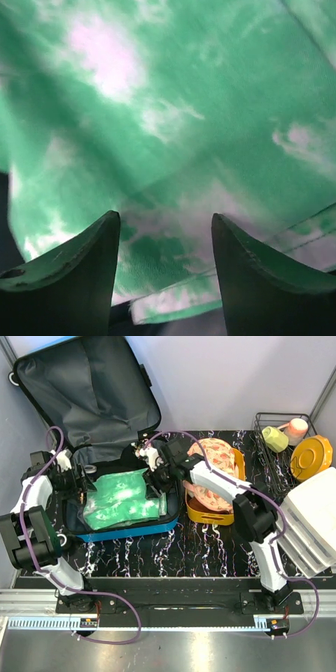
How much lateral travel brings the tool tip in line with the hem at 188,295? right: 1.3 centimeters
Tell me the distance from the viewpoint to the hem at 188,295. approx. 16.5 centimeters
